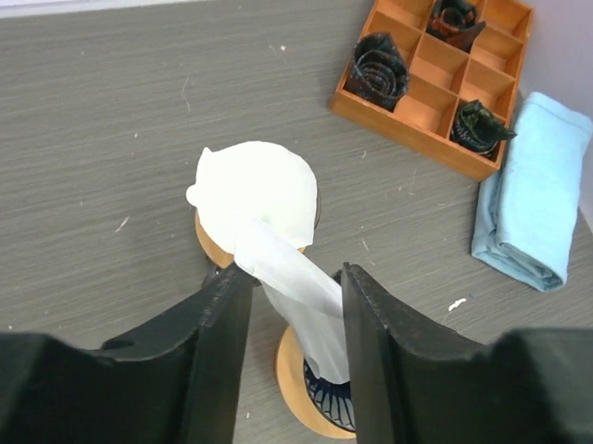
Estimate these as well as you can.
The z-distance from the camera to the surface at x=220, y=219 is 0.327 metres.
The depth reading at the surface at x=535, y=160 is 0.577 metres.
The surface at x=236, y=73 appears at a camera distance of 0.587 metres.
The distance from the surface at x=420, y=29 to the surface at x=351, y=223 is 0.354 metres.
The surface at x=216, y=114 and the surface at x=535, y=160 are 0.463 metres apart.
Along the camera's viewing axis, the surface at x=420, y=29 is 0.648 metres out.
